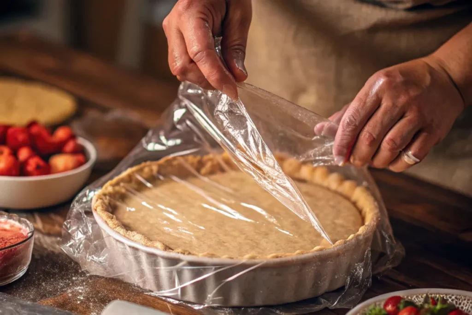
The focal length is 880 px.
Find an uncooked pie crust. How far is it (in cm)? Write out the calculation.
Pixel: (232, 172)
Opposite edges: (95, 196), (378, 210)
Span in pixels = √((378 − 95)² + (210 − 196)²) = 283 px
Physical span ≈ 28.3 cm
Depth = focal length × physical span / span in pixels = 880 × 28.3 / 283 = 88.0 cm
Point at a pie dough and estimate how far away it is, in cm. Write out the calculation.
Pixel: (229, 208)
Opposite edges: (92, 203), (378, 215)
Span in pixels = √((378 − 92)² + (215 − 203)²) = 286 px
Physical span ≈ 26.8 cm
Depth = focal length × physical span / span in pixels = 880 × 26.8 / 286 = 82.5 cm
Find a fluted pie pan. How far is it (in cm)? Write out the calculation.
Pixel: (241, 258)
Opposite edges: (99, 224), (371, 241)
Span in pixels = √((371 − 99)² + (241 − 224)²) = 273 px
Physical span ≈ 23.2 cm
Depth = focal length × physical span / span in pixels = 880 × 23.2 / 273 = 74.8 cm
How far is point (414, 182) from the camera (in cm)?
98.9
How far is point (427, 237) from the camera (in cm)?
86.5
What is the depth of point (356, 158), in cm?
79.3
